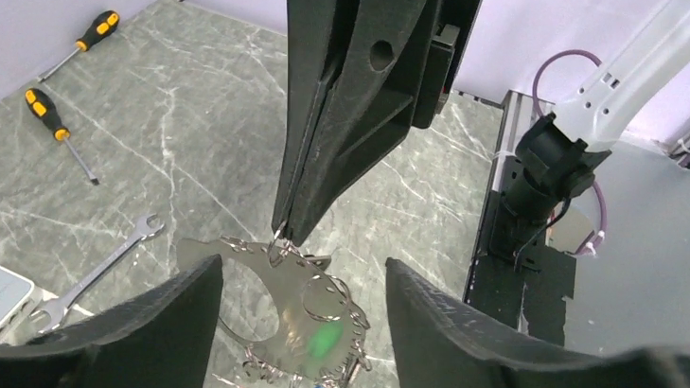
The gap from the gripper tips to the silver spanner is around 39.0 cm.
